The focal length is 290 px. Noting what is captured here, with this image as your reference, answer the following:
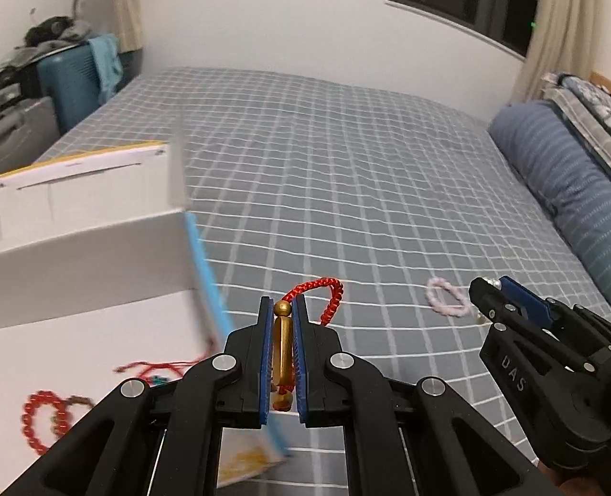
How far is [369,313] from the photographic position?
13.92 inches

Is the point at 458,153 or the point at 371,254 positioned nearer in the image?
the point at 371,254

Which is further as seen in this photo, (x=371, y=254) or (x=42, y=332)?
(x=371, y=254)

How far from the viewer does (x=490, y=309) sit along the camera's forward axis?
15.1 cm

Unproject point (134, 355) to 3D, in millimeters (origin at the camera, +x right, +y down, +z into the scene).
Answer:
(-177, 117, 258)

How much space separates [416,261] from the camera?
440 millimetres

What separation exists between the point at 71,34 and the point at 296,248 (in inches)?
40.70

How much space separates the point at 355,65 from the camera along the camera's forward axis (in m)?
0.981

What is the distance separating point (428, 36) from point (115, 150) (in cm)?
115.8

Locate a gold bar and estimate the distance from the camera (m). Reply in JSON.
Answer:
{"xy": [283, 347], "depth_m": 0.106}

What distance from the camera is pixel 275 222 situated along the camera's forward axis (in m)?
0.455

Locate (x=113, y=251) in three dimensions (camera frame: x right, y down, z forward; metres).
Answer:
(-0.187, 0.005, 0.244)

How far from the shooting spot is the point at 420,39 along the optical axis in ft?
2.892

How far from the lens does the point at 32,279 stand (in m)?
0.205

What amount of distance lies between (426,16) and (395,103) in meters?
0.419

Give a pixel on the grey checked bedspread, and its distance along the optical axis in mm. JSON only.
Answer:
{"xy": [353, 171], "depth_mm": 630}

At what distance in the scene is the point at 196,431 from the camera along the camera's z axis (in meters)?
0.048

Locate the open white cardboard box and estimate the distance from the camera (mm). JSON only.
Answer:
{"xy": [92, 319], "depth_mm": 270}

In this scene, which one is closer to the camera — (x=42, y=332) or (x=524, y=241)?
(x=42, y=332)

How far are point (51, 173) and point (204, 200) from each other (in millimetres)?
280
